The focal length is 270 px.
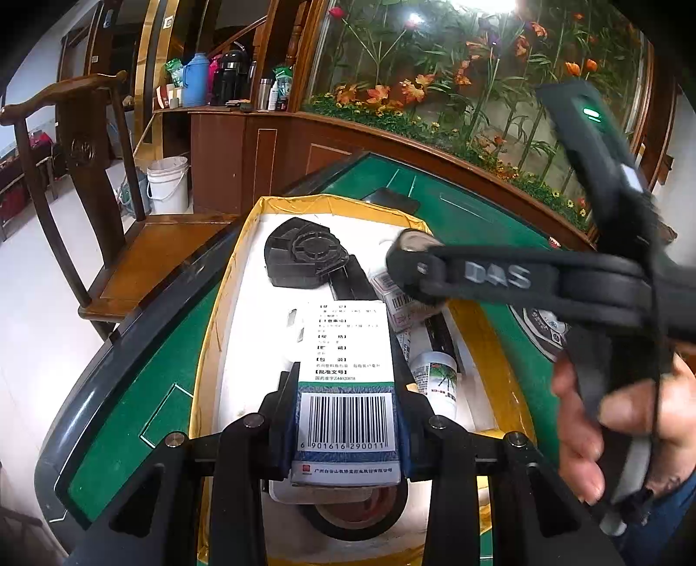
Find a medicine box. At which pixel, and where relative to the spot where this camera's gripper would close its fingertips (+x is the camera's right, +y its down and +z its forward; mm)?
[348, 383], offset (2, -5, -38)

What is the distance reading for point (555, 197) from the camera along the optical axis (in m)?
1.02

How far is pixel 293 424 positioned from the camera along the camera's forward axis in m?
0.08

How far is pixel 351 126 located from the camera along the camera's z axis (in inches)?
43.14

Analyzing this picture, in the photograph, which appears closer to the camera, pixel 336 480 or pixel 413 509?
pixel 336 480

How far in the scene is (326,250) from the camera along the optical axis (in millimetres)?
203

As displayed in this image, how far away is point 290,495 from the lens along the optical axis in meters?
0.09

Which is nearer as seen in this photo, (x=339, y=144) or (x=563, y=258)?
(x=563, y=258)

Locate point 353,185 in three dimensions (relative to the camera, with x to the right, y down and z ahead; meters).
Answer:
(0.017, -0.198, 0.433)

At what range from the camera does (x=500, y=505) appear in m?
0.05

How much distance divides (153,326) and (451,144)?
1.40 m

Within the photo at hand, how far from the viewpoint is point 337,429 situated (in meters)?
0.09

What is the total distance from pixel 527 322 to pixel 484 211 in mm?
360

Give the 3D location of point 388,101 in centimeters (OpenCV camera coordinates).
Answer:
(21.9, -96.2, 101.9)

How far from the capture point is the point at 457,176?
110.6 centimetres

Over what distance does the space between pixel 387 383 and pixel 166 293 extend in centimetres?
19.1

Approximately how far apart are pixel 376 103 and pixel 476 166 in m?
0.58

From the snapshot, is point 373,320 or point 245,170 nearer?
point 373,320
